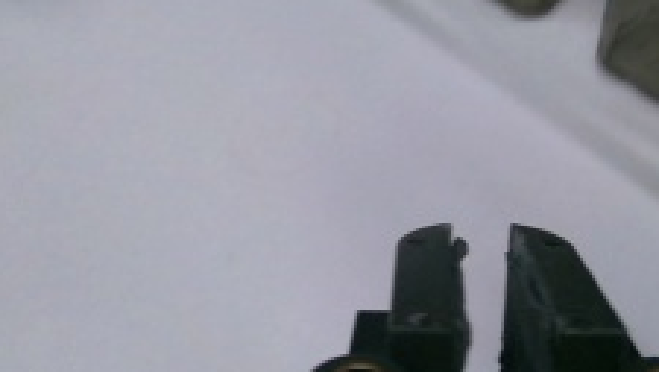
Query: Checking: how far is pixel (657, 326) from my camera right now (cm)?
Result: 16.2 cm.
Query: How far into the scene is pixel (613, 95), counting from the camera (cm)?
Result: 21.0 cm.
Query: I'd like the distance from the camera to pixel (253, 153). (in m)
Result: 0.229 m.
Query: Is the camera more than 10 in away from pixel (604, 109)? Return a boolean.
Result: False
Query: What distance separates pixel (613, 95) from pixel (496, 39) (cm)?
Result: 5.0 cm.
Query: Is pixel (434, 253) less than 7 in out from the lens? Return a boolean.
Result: True
